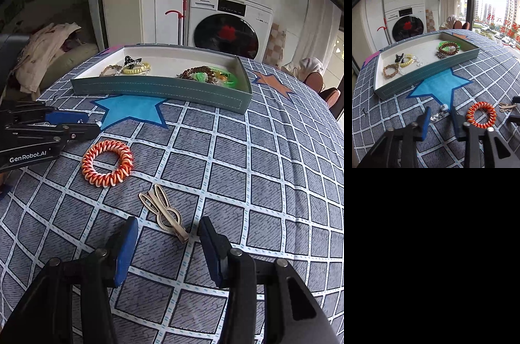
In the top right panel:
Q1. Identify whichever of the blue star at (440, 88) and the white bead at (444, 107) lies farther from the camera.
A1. The blue star.

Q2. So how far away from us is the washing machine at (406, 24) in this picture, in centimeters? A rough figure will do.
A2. 84 centimeters.

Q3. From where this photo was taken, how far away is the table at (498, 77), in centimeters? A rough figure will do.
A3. 19 centimeters.

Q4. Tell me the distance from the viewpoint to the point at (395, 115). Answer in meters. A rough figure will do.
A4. 0.14 meters.

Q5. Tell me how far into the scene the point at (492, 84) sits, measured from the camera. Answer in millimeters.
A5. 174 millimeters.

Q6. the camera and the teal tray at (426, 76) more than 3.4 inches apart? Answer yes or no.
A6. Yes.

